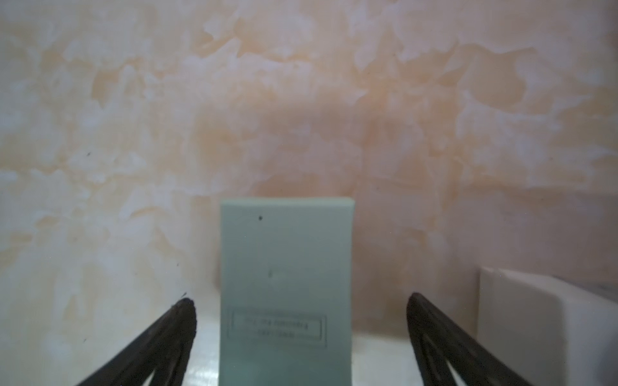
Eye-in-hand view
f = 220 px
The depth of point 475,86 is 0.103 m.
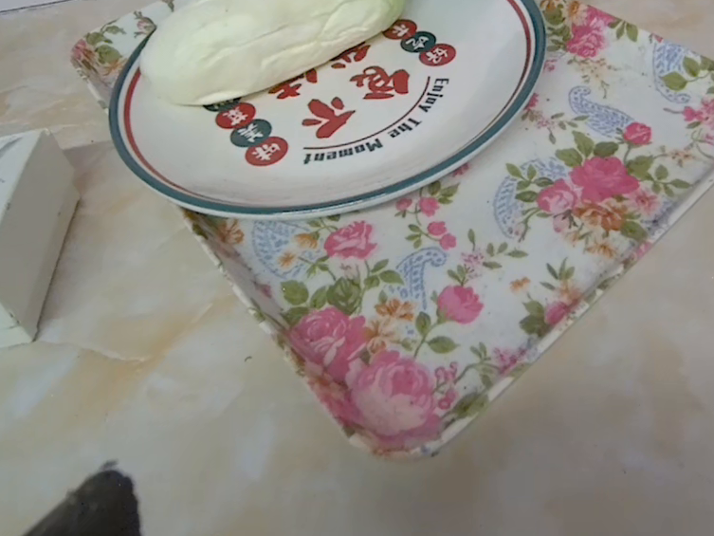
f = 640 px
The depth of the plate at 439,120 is 0.281 m.
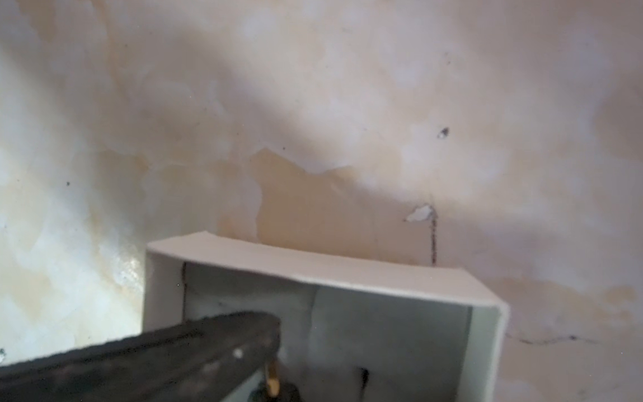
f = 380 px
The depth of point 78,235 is 0.115 m.
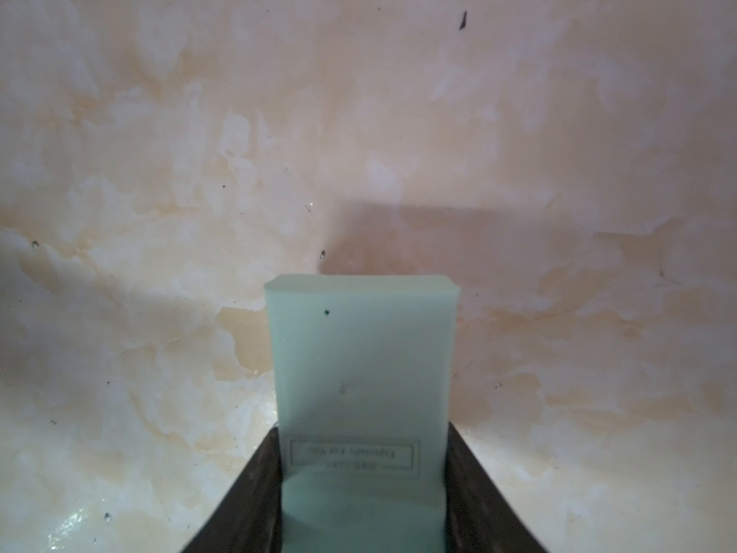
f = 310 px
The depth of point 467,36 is 0.115 m.
